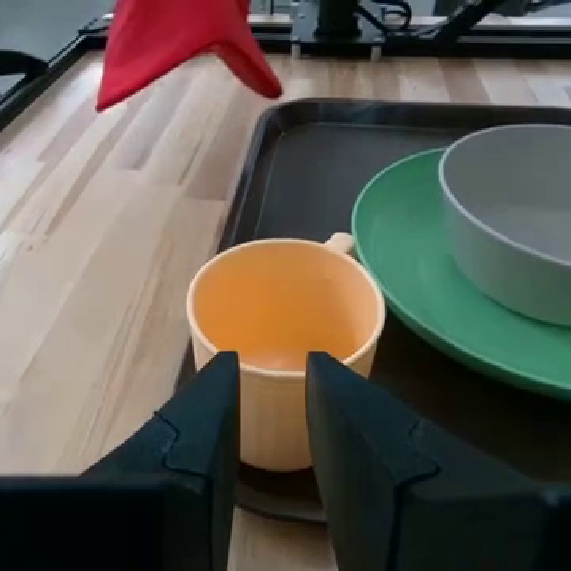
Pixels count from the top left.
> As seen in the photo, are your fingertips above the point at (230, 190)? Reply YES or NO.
NO.
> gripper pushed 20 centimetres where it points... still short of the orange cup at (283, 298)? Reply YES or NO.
NO.
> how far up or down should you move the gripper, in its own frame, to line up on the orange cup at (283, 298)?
Down: 4.1 centimetres.
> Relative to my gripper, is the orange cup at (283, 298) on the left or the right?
right
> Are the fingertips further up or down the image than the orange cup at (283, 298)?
Down.
